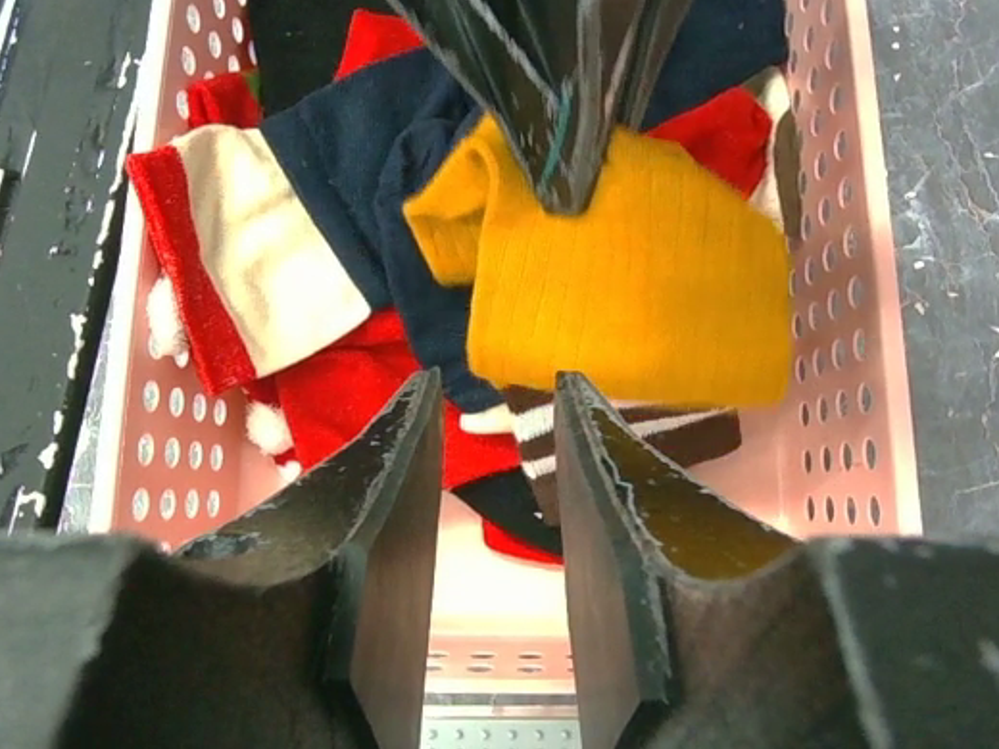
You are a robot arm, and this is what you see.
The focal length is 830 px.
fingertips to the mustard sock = 6.2cm
